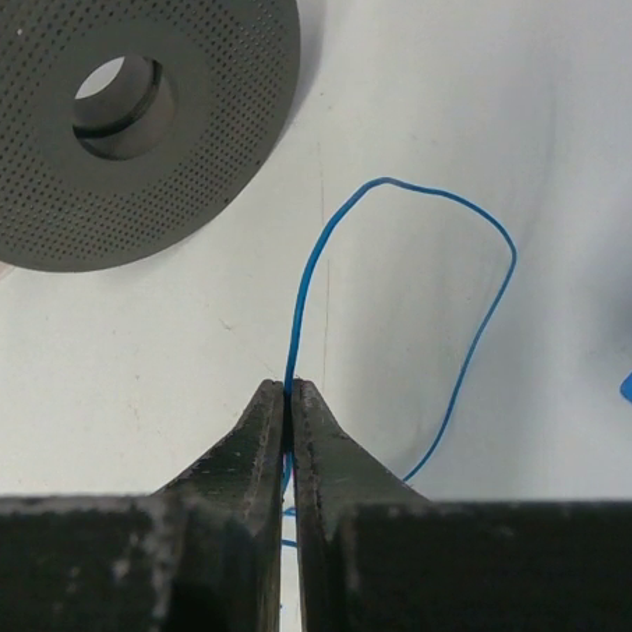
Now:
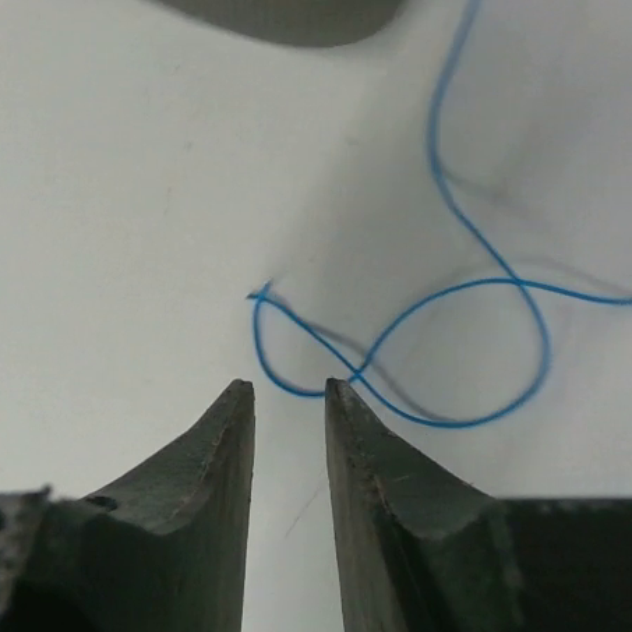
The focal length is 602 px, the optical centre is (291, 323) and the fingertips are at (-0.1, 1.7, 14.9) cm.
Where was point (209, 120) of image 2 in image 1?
[145, 355]
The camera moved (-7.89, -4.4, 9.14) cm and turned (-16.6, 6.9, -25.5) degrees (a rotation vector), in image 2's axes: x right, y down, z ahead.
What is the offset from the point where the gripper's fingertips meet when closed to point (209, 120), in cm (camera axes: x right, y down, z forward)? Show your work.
Same point in image 1: (145, 355)
Lens distortion: small
Without the rotation = (145, 355) rotated by (16.6, -6.9, 25.5) degrees = (100, 92)
Disparity in x = 100 - 209 = -109 px
Pixels from centre = 100 - 291 = -191 px
Depth = (focal length * move right - pixels from centre * move ahead) / disparity = (602 * (-7.89) - (-191) * 9.14) / (-109) = (-4749.78 - (-1745.74)) / (-109) = -3004.04 / (-109) = 27.6 cm
Right of the camera = (x - centre x) * depth / focal length = (209 - 291) * 27.6 / 602 = -3.8 cm
Down from the camera = (y - centre y) * depth / focal length = (120 - 323) * 27.6 / 602 = -9.3 cm
From the fingertips = (right, down, depth) - fingertips = (-3.8, -9.3, 27.6) - (-0.1, 1.7, 14.9) = (-3.7, -11.0, 12.7) cm
Is that point where the fingertips would close? no
